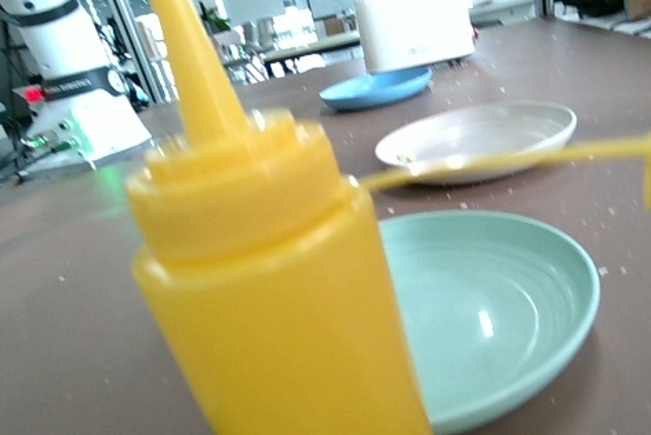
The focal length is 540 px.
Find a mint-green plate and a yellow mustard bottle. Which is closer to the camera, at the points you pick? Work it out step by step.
Mint-green plate: at (497, 290), depth ≈ 30.3 cm
Yellow mustard bottle: at (261, 269), depth ≈ 8.4 cm
Compare the depths: 8.4 < 30.3
Closer: yellow mustard bottle
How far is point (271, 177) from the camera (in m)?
0.08
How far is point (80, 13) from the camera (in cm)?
88.7
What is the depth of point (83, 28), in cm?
89.2
